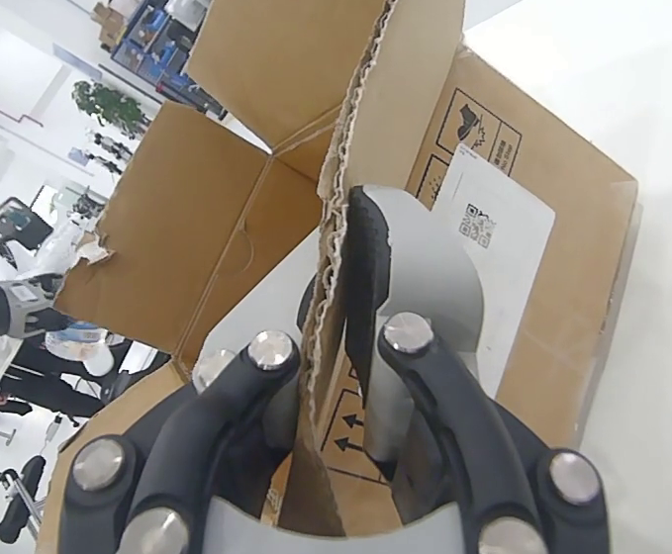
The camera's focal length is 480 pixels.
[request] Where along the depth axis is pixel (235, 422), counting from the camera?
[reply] 77 mm
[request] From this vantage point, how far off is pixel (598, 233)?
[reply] 255 mm
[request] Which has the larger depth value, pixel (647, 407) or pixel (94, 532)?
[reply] Pixel (647, 407)
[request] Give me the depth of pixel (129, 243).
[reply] 423 mm
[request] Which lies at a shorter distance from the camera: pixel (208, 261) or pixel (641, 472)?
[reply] Pixel (641, 472)
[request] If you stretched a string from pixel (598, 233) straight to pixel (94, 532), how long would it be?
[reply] 265 mm
